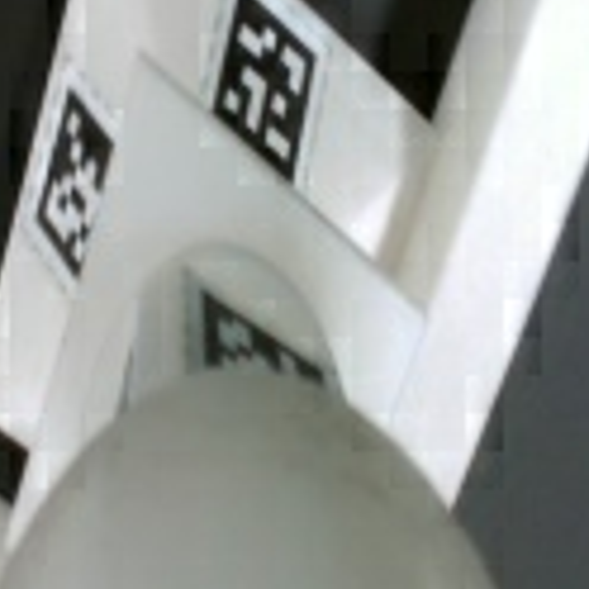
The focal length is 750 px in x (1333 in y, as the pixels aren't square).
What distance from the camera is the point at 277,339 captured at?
0.11m

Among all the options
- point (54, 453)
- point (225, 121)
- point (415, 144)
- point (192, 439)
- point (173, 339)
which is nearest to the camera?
point (192, 439)

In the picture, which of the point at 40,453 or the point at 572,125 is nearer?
the point at 40,453

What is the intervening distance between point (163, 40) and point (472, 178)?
6.8cm

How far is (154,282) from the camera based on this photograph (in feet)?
0.38

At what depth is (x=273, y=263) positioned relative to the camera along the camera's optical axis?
12.7 centimetres

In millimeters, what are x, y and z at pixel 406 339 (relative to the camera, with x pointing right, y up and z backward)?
(19, -5, -135)

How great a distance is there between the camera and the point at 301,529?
5.9 centimetres

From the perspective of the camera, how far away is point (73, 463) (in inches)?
2.75

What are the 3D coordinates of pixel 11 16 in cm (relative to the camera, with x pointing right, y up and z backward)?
(-6.7, 3.7, -17.3)

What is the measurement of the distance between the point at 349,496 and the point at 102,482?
2.1cm

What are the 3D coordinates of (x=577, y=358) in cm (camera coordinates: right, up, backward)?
(7.6, -1.0, -21.3)

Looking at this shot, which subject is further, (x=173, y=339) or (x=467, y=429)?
(x=467, y=429)

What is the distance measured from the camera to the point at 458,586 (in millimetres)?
64

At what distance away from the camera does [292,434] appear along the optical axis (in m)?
0.07

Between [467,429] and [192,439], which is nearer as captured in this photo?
[192,439]

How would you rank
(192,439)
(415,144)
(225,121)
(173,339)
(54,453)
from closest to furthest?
(192,439)
(173,339)
(54,453)
(225,121)
(415,144)

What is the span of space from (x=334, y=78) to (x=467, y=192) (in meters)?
0.03

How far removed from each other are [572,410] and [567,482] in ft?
0.04

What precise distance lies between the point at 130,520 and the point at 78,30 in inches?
4.76

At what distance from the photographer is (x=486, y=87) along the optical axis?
0.564ft

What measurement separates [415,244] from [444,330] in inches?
0.68

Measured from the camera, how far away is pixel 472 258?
169 millimetres
